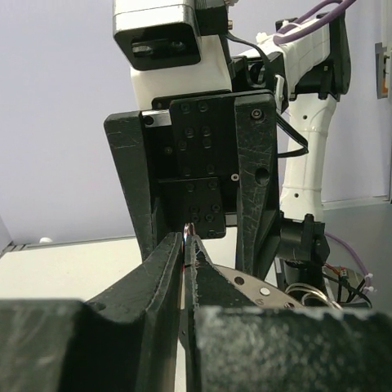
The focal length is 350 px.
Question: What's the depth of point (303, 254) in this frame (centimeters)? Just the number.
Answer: 51.9

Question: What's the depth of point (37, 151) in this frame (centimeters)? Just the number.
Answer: 90.4

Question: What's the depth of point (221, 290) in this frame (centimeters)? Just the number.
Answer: 8.6

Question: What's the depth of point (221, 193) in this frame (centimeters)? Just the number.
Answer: 22.8

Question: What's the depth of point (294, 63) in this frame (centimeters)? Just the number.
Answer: 40.3

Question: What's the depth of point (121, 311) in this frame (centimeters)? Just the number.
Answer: 7.0

